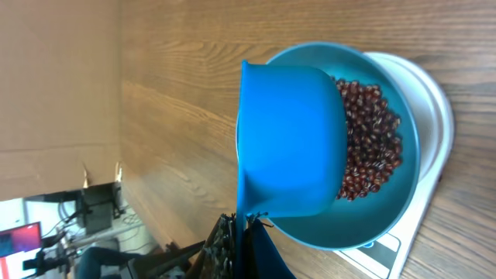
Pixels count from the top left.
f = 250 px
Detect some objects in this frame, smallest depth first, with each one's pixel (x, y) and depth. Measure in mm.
- teal bowl: [346, 224], 216 mm
- white kitchen scale: [385, 257], 247 mm
- computer monitor: [26, 238], 2458 mm

